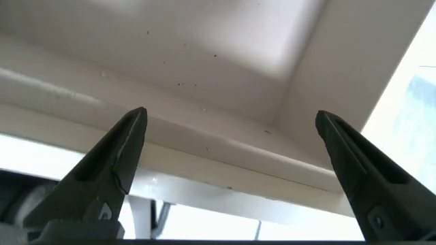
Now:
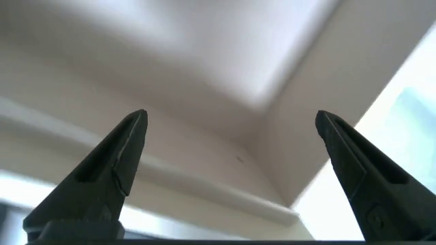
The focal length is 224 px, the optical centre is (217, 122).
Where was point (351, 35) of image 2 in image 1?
[333, 58]
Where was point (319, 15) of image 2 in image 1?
[301, 37]
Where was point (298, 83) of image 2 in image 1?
[288, 110]
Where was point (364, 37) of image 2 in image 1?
[345, 61]
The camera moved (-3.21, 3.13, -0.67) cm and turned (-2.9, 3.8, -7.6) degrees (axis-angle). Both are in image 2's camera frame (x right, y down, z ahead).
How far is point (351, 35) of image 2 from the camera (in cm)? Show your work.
Match in image 1: (333, 58)
Lens distortion: small
Without the rotation = (333, 58) rotated by (2.9, -3.8, 7.6) degrees = (324, 63)
Shift in y = 63 - 35 = 28 px
Pixels from centre = 63 - 122 = -59 px
Depth = (focal length * move down - pixels from centre * move ahead) / shift = (224 * 3.13 - (-59) * (-0.67)) / 28 = (701.12 - 39.53) / 28 = 661.59 / 28 = 23.6 cm
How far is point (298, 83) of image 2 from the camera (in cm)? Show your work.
Match in image 1: (288, 110)
Lens distortion: small
Without the rotation = (288, 110) rotated by (2.9, -3.8, 7.6) degrees = (274, 107)
Shift in x = 274 - 298 = -24 px
Pixels from centre = 274 - 217 = 57 px
Depth = (focal length * move right - pixels from centre * move ahead) / shift = (224 * (-3.21) - 57 * (-0.67)) / (-24) = (-719.04 - (-38.19)) / (-24) = -680.85 / (-24) = 28.4 cm
